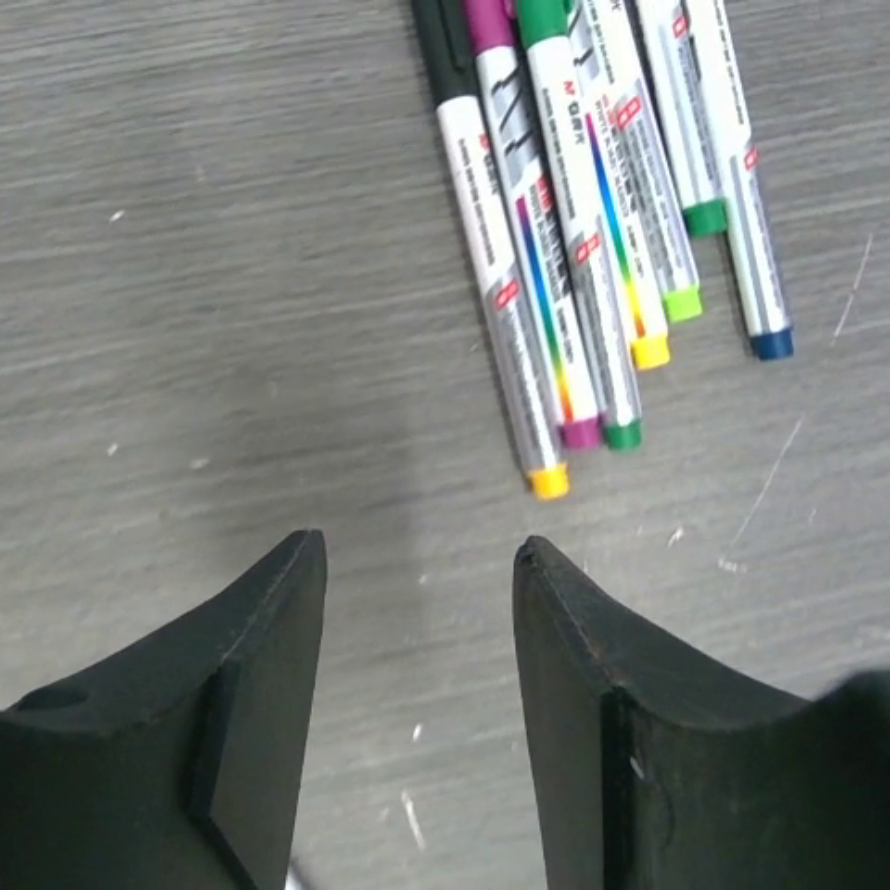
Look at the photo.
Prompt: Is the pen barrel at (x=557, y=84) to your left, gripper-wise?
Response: No.

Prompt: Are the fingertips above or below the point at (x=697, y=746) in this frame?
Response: Above.

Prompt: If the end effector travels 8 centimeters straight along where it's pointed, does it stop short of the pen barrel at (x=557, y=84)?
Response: Yes.

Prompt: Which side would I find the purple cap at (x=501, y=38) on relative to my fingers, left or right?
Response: Right.

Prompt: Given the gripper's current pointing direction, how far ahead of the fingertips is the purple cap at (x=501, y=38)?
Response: Roughly 11.4 centimeters.

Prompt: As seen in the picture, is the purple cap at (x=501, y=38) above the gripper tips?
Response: Yes.

